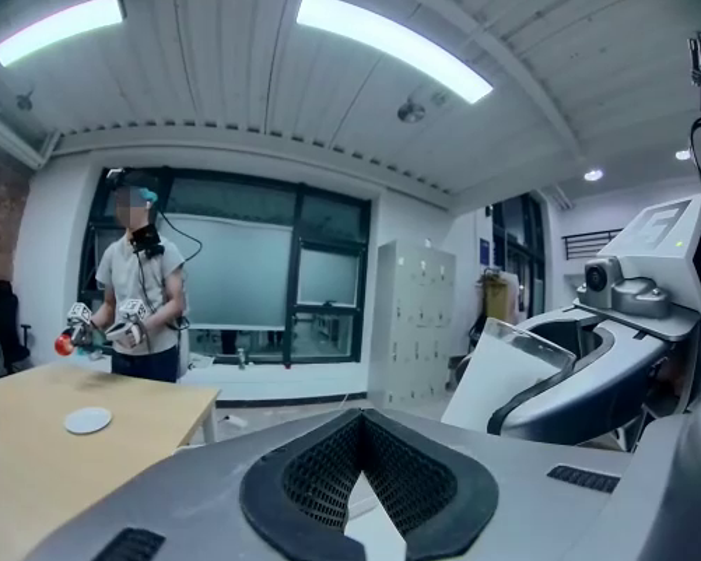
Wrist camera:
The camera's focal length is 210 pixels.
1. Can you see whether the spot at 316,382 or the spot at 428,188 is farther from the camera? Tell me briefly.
Farther: the spot at 428,188
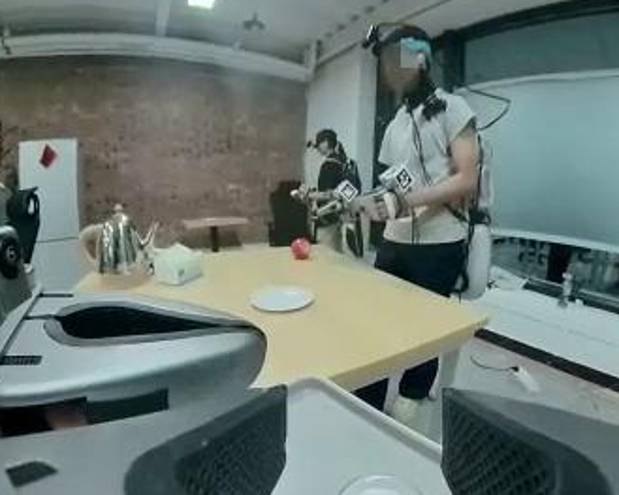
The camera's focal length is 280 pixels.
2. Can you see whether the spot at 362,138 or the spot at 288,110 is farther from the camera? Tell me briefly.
Farther: the spot at 288,110
